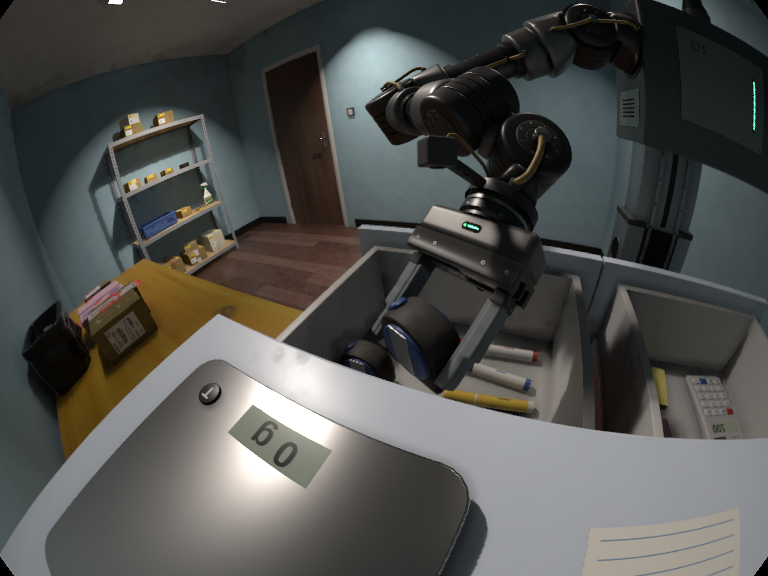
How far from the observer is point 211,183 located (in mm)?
2892

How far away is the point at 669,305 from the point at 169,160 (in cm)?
377.7

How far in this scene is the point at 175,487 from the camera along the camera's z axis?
9.6 cm

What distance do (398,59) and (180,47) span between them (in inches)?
93.45

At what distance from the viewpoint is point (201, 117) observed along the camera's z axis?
7.094 feet

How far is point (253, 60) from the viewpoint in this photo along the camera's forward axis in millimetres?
2338

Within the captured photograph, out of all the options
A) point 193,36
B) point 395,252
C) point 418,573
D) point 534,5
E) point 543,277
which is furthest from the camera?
point 193,36

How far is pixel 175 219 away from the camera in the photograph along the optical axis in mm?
2286

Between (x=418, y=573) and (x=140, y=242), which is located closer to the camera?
(x=418, y=573)

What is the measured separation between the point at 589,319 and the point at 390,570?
1.442 ft

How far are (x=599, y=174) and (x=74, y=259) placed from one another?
4743mm

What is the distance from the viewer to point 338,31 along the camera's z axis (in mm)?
1857

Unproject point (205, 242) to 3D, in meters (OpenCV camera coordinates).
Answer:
(-2.070, -0.528, 2.800)

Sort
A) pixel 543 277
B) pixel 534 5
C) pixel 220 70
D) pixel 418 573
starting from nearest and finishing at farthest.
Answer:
pixel 418 573, pixel 543 277, pixel 534 5, pixel 220 70

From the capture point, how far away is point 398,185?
257.4 centimetres

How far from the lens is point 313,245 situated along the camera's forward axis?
278.9 cm

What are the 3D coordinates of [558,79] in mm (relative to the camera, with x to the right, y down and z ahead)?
(1302, -1556, 1414)

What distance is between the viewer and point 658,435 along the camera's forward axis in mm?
134

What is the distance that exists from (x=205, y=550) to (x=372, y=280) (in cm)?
42.9

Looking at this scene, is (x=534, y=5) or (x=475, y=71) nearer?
(x=475, y=71)

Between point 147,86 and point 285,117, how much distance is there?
5.715 ft

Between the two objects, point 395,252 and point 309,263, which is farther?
point 309,263

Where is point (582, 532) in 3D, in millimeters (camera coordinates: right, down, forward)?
(95, 117, 74)
